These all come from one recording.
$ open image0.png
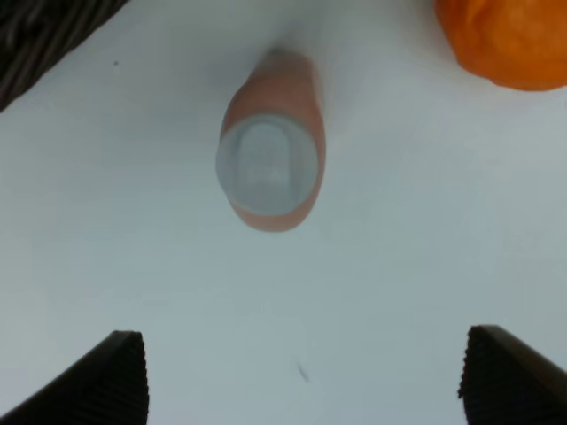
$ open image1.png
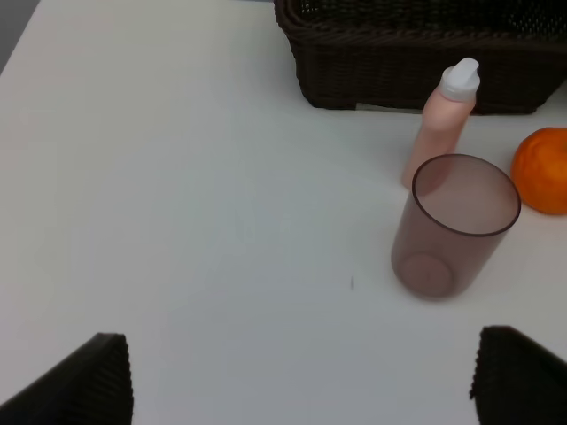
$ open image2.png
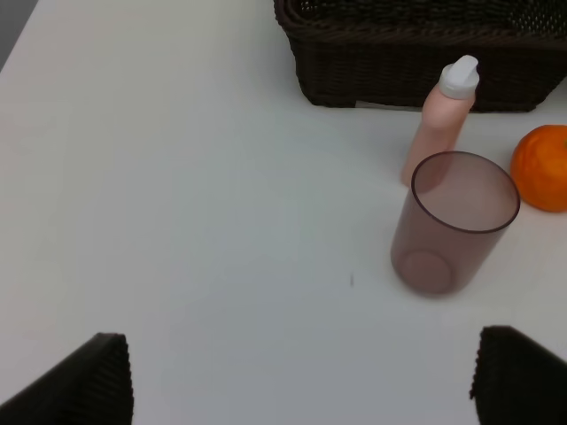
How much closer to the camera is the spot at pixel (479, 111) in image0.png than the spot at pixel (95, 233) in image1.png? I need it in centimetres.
18.8 cm.
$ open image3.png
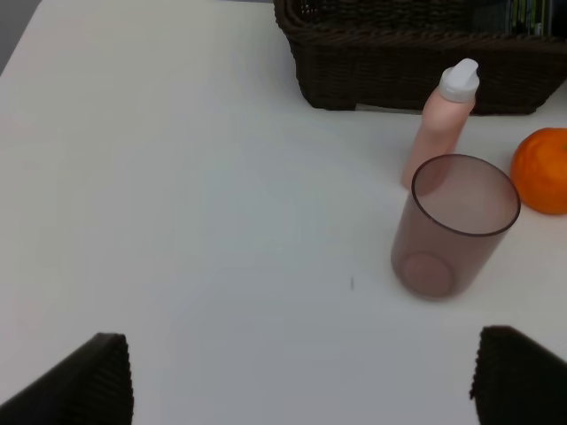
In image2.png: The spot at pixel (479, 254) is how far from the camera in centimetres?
35.1 cm.
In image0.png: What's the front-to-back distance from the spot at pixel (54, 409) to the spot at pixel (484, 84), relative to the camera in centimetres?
14.9 cm.
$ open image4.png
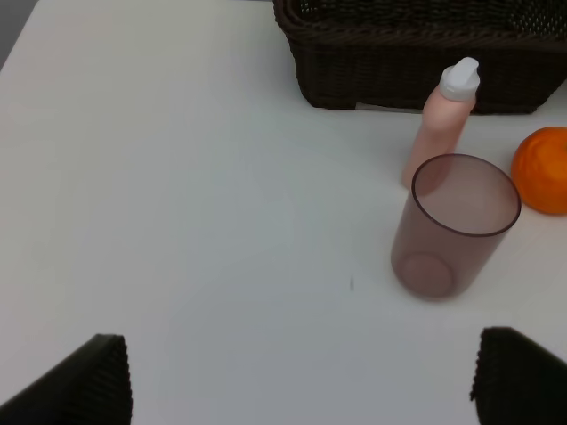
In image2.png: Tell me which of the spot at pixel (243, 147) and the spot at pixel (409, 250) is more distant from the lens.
The spot at pixel (243, 147).
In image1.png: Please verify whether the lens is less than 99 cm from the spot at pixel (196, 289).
Yep.
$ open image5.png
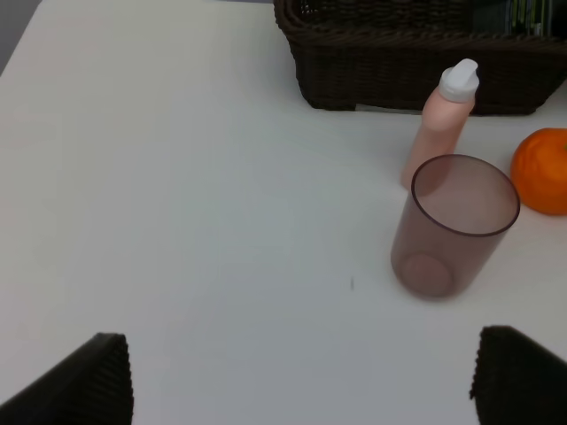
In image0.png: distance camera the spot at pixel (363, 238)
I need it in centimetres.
26.7 cm.
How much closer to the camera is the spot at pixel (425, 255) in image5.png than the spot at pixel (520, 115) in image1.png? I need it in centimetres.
17.2 cm.
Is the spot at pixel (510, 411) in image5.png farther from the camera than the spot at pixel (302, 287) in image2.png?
Nope.
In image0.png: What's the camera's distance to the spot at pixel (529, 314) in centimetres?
27.6 cm.
